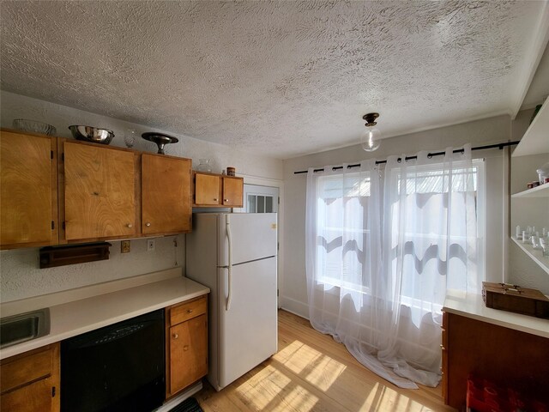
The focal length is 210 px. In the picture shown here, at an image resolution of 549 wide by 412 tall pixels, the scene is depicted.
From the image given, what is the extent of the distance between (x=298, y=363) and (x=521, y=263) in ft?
7.20

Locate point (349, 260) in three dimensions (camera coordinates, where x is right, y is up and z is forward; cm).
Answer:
(95, -69, 266)

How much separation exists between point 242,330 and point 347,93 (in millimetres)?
2214

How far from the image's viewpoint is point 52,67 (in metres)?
1.21

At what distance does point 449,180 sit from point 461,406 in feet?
5.95

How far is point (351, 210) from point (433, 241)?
2.89 ft

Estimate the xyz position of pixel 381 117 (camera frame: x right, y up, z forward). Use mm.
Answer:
(966, 803, 1901)

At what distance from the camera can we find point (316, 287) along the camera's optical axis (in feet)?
9.82

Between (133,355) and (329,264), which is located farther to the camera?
(329,264)

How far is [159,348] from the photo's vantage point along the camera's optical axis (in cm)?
167

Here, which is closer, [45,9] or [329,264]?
[45,9]

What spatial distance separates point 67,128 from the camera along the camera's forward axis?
5.59 ft

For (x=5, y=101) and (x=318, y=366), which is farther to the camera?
(x=318, y=366)

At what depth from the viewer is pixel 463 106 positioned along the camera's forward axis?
5.47 ft

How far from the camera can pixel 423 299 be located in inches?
83.2

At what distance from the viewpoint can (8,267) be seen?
1.47 m

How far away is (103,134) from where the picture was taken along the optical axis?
1624 mm

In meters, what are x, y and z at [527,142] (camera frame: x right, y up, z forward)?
(1.66, 0.42, 1.38)

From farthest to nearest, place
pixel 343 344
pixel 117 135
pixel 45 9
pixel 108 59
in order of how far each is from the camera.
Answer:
pixel 343 344, pixel 117 135, pixel 108 59, pixel 45 9

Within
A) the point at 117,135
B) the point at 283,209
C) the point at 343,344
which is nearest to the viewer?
the point at 117,135

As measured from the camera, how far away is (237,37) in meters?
0.99

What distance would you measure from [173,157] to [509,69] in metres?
2.47

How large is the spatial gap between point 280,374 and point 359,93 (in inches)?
103
